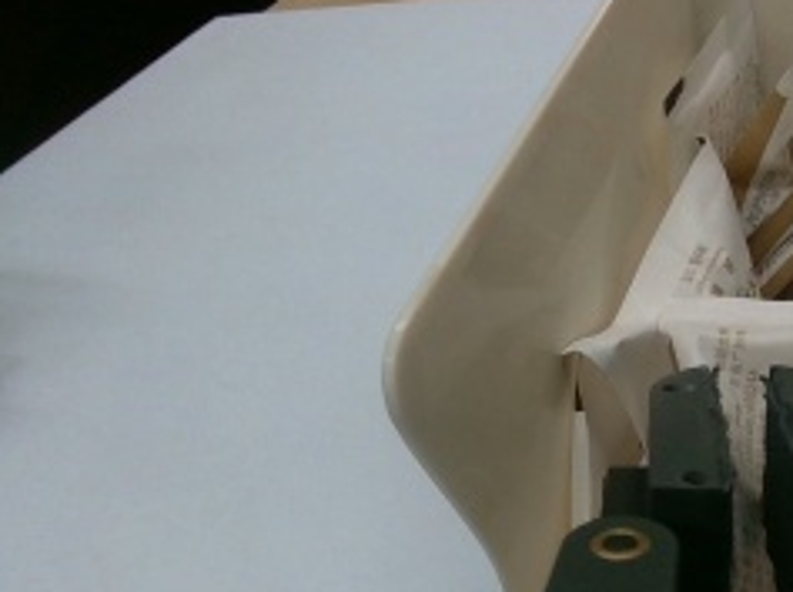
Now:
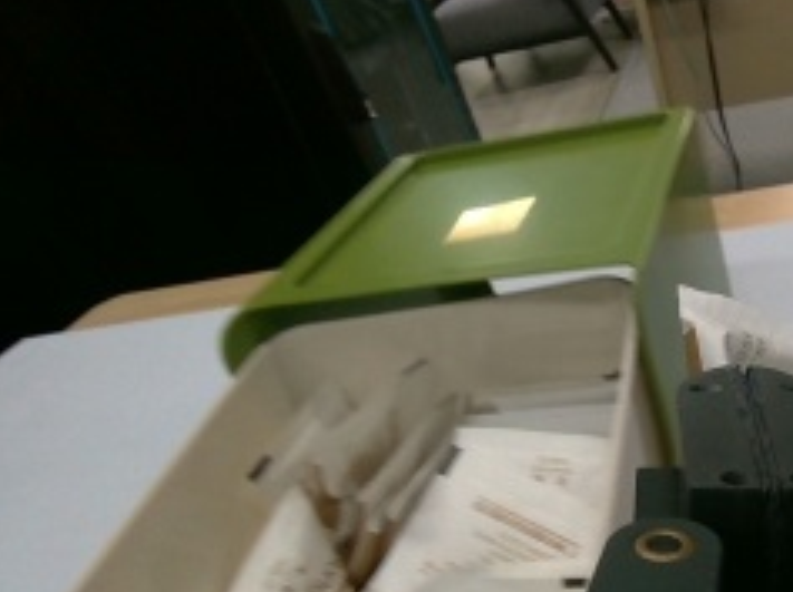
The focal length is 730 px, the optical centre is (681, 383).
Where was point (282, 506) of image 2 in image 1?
[695, 167]
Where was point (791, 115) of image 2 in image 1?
out of view
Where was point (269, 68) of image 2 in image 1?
out of view
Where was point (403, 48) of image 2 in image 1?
out of view
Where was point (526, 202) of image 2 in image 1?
out of view
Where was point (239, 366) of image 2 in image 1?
out of view
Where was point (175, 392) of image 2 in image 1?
[403, 82]
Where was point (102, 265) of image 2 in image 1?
out of view
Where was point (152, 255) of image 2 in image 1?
out of view
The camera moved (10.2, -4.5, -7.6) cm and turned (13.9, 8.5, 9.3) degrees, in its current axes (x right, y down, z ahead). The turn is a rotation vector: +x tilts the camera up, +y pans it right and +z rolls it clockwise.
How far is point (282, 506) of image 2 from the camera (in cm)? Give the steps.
Same point in image 1: (695, 167)
Lens distortion: small
Corrected for the turn = (695, 167) rotated by (-13.9, -8.5, -9.3) degrees = (568, 358)
Disparity in x = 568 - 282 = 286 px
Pixels from centre = 568 - 681 = -113 px
Depth = (focal length * move right - pixels from centre * move ahead) / disparity = (730 * 10.2 - (-113) * (-7.6)) / 286 = (7446 - 858.8) / 286 = 6587.2 / 286 = 23.0 cm
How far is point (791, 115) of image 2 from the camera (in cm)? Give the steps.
Same point in image 1: out of view, so can't triangulate
Estimated depth ~ 235.4 cm
